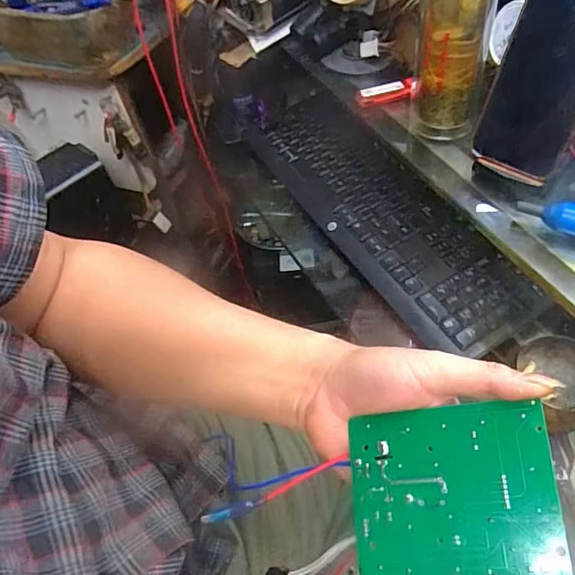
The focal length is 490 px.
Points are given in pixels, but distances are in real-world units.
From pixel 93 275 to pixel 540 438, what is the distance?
310 mm

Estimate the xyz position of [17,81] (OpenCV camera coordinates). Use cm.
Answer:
(-34.6, -26.9, 72.3)

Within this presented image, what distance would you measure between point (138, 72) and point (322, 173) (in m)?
0.391

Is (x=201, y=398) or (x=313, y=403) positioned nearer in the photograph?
(x=313, y=403)

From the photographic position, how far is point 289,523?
0.526 metres

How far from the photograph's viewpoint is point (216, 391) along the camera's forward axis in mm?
344

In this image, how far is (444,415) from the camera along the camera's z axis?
0.891 feet

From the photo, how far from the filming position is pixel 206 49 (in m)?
0.678

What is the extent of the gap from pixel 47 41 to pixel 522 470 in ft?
2.196

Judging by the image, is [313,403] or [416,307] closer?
[313,403]

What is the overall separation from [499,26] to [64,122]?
0.572m

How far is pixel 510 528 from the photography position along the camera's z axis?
238mm

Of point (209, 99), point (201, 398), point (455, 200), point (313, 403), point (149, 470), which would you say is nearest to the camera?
point (313, 403)

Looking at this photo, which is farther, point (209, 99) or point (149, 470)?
point (209, 99)

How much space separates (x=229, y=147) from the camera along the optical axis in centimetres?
74.1

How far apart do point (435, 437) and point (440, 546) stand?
0.189ft

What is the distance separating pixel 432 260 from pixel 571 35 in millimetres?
241

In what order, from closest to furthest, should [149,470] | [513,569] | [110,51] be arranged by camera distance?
[513,569]
[149,470]
[110,51]

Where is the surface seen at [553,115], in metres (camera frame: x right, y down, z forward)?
(0.243, -0.156, 0.426)

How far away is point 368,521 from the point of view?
0.277m

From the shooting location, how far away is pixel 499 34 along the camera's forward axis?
1.516 feet

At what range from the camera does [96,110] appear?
0.703m

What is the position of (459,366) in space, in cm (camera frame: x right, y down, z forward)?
(9.8, 4.5, 26.7)
